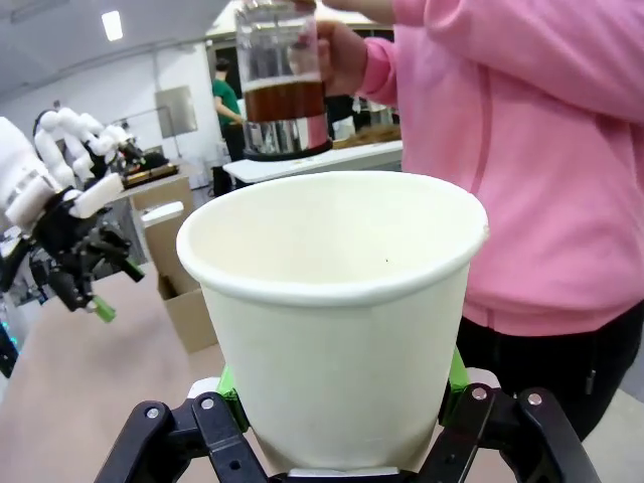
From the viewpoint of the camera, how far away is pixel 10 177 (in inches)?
13.51

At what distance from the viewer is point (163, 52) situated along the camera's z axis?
16.755 ft

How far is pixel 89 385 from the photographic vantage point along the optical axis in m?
0.430

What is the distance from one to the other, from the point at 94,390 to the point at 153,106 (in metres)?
6.095

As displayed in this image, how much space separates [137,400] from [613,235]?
1.789 ft

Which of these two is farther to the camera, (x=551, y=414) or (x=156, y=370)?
(x=156, y=370)

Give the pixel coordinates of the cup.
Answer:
(338, 302)

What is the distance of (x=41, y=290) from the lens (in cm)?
175.3

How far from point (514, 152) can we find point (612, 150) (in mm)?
88

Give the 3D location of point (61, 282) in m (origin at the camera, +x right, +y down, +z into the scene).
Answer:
(-0.325, 0.041, 0.375)

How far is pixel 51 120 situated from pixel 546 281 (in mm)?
2205

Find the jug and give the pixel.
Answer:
(281, 82)

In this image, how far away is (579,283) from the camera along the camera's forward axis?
0.252 metres

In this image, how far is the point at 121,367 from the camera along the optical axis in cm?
46.5

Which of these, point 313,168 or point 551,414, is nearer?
point 551,414

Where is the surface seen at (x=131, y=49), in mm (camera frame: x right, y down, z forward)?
(-3146, -3285, 4819)

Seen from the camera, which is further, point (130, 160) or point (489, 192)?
point (130, 160)

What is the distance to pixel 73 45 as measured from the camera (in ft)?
12.506

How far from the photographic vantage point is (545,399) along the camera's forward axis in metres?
0.085
